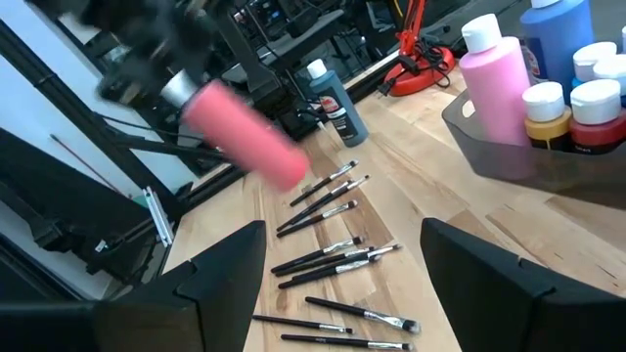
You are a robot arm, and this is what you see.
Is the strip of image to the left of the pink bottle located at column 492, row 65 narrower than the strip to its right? no
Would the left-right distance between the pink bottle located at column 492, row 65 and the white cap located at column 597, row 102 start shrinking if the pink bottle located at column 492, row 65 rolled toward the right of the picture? yes
